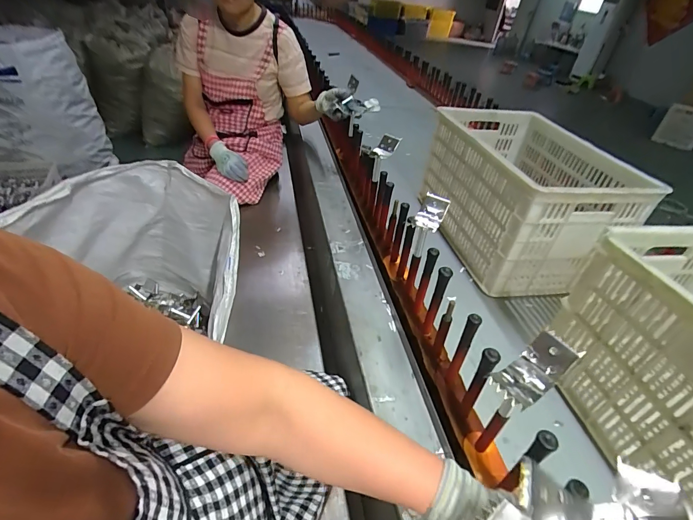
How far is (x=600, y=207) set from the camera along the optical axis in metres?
0.67

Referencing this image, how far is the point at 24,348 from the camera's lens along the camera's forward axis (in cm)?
19.5

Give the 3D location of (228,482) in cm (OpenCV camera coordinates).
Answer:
(-14.6, 27.5, 45.8)

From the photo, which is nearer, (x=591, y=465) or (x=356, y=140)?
(x=591, y=465)

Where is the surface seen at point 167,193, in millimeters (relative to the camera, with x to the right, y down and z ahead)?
(-517, -191, 1067)

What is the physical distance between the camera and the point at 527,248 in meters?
0.72

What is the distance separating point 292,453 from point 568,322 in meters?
0.49

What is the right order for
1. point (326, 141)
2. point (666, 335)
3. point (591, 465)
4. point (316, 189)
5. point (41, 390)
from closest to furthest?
point (41, 390), point (666, 335), point (591, 465), point (316, 189), point (326, 141)

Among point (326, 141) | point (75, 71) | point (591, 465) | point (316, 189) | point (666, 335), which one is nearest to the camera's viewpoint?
point (666, 335)

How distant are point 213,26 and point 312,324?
85.5cm

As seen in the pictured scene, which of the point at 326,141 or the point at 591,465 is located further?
the point at 326,141

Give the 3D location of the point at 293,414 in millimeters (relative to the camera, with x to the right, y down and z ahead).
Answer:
(-46, 136, 326)

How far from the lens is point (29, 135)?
157.4 cm

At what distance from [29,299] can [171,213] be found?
100.6cm

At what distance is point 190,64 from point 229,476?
1086mm

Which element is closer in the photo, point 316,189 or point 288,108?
point 316,189

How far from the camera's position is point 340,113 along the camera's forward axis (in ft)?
3.34

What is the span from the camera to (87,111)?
1.69 meters

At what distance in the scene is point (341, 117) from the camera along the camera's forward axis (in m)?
1.04

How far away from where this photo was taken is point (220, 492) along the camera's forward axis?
17.57 inches

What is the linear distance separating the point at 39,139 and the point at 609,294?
2074 millimetres

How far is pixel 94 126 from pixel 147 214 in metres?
1.02

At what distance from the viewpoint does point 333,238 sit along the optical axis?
34.88 inches
